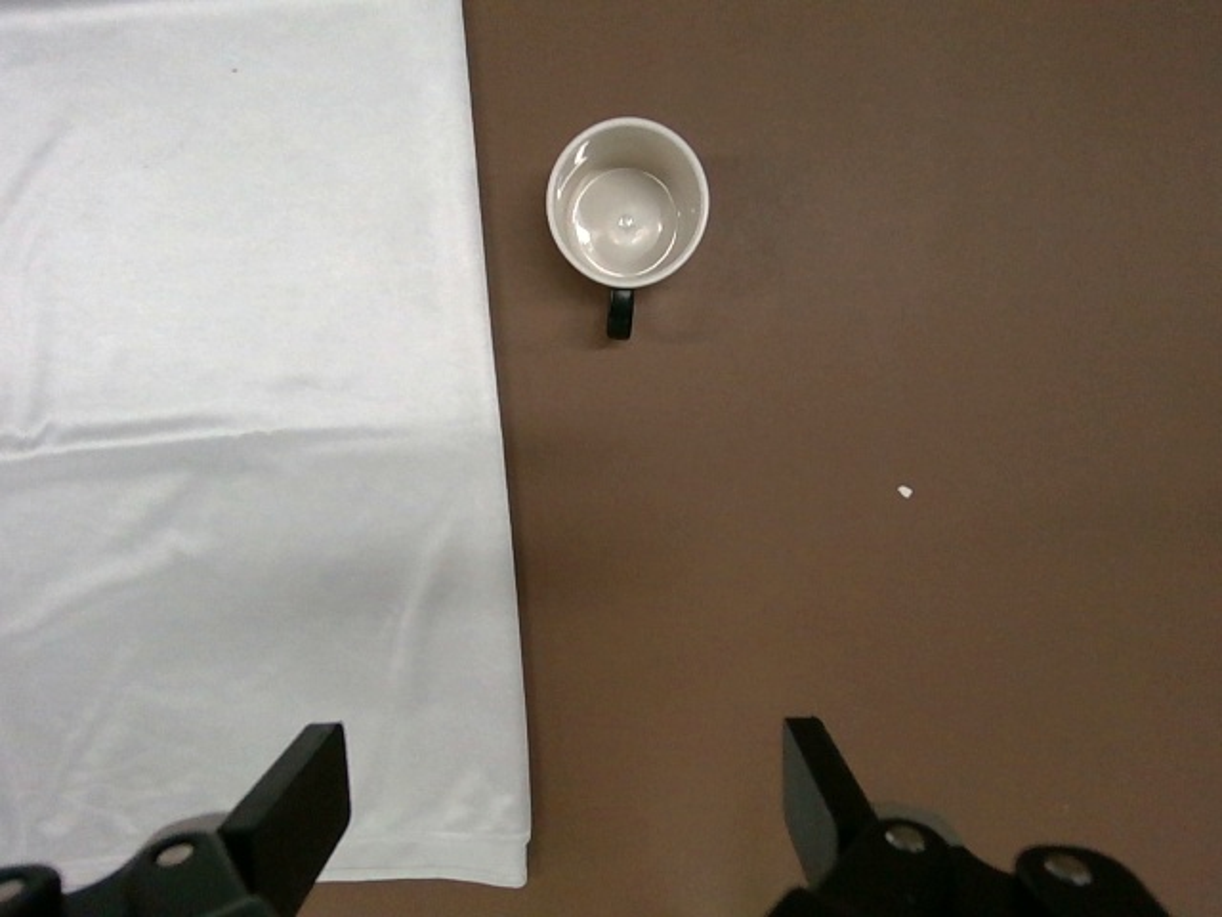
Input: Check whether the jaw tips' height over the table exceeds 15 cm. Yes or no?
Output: Yes.
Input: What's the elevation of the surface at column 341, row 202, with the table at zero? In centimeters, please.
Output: 0.0 cm.
